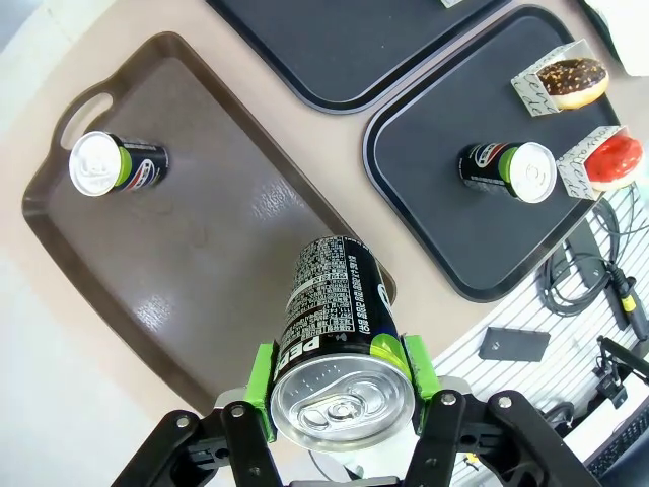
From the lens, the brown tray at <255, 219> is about 38.4 cm away.
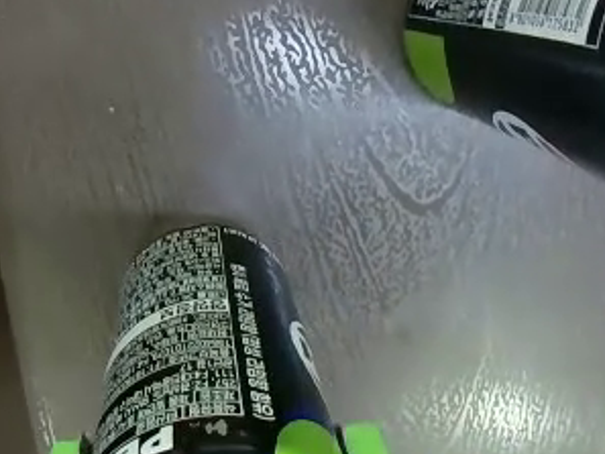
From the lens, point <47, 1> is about 19.2 cm away.
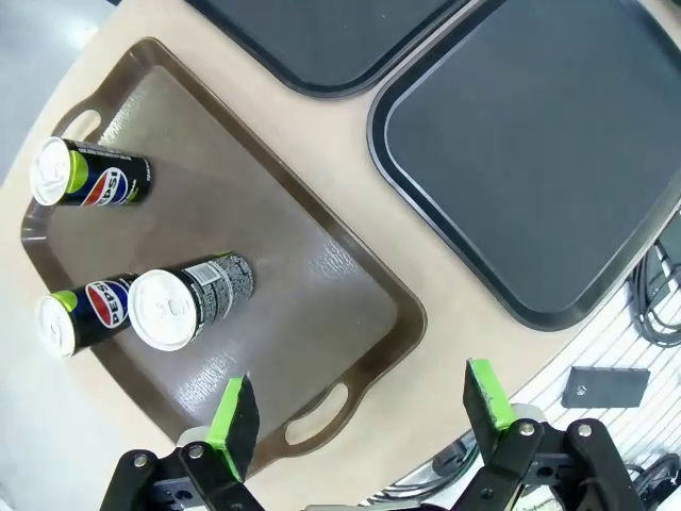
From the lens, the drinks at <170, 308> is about 22.1 cm away.
